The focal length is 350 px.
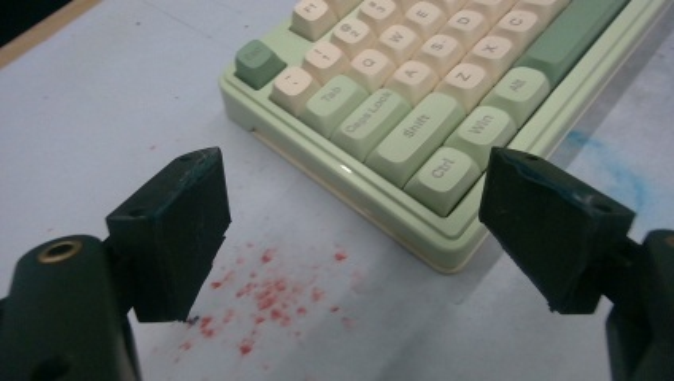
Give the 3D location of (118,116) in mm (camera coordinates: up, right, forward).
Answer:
(48, -142, 222)

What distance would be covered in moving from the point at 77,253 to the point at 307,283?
86mm

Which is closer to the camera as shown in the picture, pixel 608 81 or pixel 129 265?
pixel 129 265

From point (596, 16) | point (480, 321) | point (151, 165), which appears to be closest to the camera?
point (480, 321)

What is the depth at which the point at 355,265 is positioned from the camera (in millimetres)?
139

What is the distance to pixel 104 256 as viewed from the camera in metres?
0.07

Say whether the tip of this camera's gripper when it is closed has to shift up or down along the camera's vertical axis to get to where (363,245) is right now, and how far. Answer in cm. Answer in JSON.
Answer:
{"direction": "down", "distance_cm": 2.7}

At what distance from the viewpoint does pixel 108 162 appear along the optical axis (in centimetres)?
20.1

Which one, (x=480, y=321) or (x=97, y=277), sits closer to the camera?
(x=97, y=277)

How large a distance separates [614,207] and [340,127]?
9.1cm

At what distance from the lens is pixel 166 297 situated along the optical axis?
0.07 meters

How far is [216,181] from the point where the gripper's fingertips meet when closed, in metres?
0.04

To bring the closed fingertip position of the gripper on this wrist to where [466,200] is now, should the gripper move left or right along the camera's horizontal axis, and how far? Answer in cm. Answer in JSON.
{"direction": "right", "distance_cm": 4.0}

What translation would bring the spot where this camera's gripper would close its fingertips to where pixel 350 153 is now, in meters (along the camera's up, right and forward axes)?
(0.010, 0.000, 0.029)

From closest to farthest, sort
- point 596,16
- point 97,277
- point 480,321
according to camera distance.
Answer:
point 97,277
point 480,321
point 596,16

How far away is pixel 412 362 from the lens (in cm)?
11.7

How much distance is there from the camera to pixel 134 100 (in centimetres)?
22.7

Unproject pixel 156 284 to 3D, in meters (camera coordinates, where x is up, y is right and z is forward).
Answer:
(-0.020, -0.038, 0.072)

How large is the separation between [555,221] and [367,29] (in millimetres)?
120

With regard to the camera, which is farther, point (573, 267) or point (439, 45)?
point (439, 45)

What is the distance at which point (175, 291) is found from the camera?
7.4 centimetres

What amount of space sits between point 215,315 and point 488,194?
114 millimetres

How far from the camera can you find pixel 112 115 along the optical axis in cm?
22.4

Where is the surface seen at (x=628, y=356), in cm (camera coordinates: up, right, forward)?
(-2.9, 5.0, 5.9)

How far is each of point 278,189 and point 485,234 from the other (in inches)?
3.65

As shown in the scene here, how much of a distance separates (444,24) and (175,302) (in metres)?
0.16

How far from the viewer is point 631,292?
6.3 centimetres
